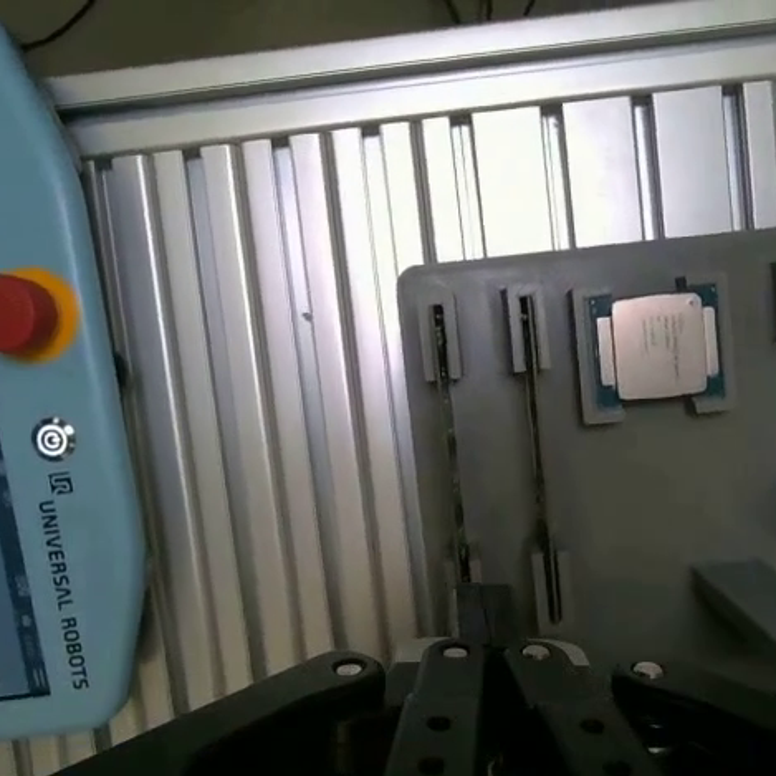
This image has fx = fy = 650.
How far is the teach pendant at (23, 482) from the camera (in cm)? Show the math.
True size ≈ 27.3 cm
Edges: (23, 65), (23, 737)
Apparent size = 737 - 65 = 672 px
Distance from the camera = focal length * true size / apparent size = 650 * 27.3 / 672 = 26.4 cm
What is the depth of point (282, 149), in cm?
29.4
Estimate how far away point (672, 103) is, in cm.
28.4
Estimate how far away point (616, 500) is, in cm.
28.8
